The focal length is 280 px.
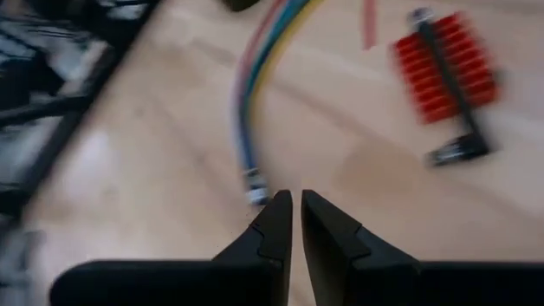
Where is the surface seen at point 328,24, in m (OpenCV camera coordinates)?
(0.053, -0.120, 0.262)

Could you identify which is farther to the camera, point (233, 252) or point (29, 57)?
point (29, 57)

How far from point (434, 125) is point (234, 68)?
214 mm

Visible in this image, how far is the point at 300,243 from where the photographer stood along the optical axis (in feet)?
0.681

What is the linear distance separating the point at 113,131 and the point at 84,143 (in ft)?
0.284

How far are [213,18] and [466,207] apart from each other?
359 mm

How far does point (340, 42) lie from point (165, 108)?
9.26 inches

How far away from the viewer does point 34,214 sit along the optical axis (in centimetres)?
48.7

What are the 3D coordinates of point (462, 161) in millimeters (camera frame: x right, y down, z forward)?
(115, 5, 168)

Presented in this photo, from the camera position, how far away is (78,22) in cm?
44.3

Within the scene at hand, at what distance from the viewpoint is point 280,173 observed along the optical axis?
0.237 meters

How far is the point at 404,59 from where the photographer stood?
194mm

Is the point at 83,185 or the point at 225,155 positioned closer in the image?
the point at 225,155

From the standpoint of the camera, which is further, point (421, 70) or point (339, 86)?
point (339, 86)

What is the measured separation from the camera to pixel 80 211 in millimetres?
401

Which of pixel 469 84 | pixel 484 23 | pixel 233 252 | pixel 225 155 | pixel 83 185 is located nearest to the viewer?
pixel 233 252

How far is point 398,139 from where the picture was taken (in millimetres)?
193

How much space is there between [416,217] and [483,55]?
0.346 feet

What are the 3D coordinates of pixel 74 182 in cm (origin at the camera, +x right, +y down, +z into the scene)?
(-31.0, 4.6, 44.0)

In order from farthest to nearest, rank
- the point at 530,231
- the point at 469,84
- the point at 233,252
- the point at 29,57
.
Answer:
the point at 29,57 > the point at 469,84 > the point at 530,231 > the point at 233,252

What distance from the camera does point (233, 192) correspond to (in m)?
0.258

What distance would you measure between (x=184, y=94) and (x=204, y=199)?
15.0 cm

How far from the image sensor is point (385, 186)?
18.8 centimetres
